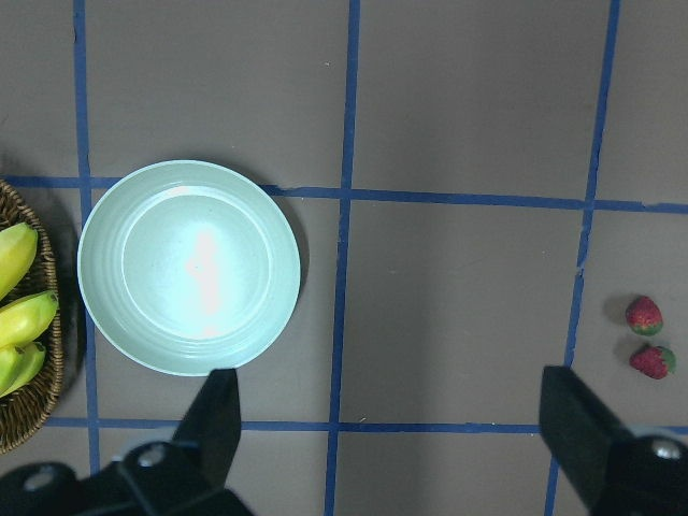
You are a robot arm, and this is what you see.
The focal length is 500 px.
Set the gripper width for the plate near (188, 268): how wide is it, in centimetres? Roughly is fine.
19

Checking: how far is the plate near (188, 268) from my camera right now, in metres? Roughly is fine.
0.47

